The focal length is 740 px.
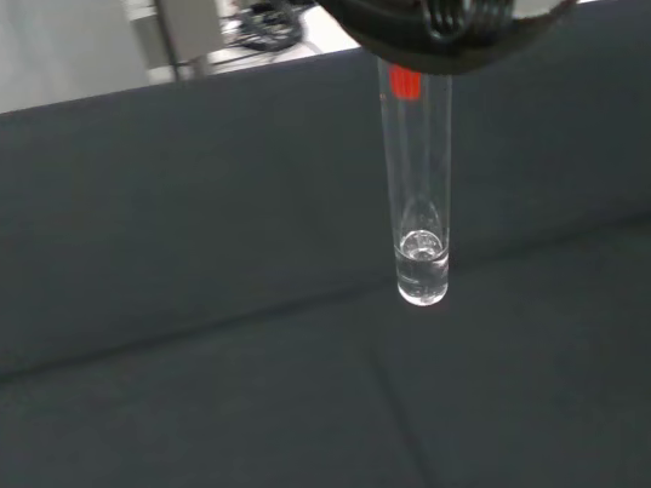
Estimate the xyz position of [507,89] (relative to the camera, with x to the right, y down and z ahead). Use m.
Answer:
(0.174, -0.149, 0.709)

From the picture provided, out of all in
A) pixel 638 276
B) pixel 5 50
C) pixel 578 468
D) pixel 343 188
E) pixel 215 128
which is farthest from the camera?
pixel 5 50

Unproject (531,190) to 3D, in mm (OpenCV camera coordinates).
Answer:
(165, -43, 591)

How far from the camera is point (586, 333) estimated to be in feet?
1.568

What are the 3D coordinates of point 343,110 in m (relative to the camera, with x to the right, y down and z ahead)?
(0.017, -0.126, 0.696)

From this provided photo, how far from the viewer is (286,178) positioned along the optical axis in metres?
0.622

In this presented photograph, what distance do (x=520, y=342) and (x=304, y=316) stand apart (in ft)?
0.472

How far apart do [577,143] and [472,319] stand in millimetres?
230

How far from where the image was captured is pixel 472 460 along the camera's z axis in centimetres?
41.5

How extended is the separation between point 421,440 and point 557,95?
40.3 centimetres

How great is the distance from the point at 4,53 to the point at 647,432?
157.6 centimetres

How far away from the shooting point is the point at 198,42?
1987 millimetres

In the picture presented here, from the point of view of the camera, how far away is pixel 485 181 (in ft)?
1.981

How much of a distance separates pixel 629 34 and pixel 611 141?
20.2cm

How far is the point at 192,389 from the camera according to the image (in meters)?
0.465

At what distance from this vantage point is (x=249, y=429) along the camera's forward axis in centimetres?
44.0

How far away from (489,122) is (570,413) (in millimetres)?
313

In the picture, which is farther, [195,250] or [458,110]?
[458,110]

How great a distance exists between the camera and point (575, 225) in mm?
557

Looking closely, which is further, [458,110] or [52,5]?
[52,5]

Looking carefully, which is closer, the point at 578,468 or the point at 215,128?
the point at 578,468

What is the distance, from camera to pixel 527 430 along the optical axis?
42.7 cm

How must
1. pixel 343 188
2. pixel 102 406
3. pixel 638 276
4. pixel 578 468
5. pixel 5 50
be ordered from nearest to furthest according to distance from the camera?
pixel 578 468, pixel 102 406, pixel 638 276, pixel 343 188, pixel 5 50
